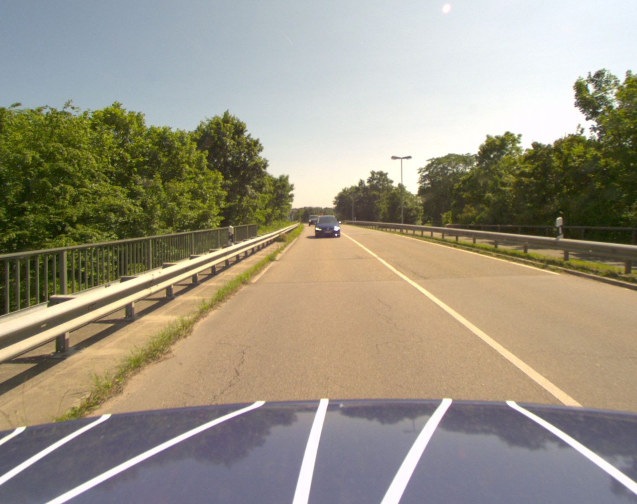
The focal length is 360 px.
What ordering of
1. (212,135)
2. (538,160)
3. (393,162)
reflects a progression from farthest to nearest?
(393,162) > (212,135) > (538,160)

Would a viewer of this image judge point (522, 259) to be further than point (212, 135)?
No

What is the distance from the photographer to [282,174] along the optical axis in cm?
5104

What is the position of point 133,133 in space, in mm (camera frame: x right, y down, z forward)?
(-7788, -5001, 15072)

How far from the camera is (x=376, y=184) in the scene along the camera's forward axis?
77279 mm

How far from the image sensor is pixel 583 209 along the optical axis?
1546 centimetres

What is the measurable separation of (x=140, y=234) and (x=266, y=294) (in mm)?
6050

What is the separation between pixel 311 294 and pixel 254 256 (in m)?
6.83

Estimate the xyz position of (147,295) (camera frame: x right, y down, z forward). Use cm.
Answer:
(-239, 60, 522)

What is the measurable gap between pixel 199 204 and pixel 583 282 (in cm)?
1281

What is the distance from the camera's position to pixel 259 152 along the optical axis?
26013 millimetres

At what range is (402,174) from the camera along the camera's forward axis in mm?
29973

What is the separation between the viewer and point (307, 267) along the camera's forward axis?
1173 centimetres

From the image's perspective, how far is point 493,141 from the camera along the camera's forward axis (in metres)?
30.6

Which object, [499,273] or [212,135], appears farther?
[212,135]

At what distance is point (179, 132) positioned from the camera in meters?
15.6

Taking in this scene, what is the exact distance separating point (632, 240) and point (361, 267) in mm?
10022

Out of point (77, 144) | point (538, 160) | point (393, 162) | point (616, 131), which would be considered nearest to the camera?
point (77, 144)

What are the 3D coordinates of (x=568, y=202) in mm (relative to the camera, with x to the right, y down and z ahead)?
(13338, -2643, 18926)

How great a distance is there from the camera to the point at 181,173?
1494 cm

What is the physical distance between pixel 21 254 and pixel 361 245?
14.8 meters

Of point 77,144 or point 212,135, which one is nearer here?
point 77,144

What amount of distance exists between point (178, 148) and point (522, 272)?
13.6 meters
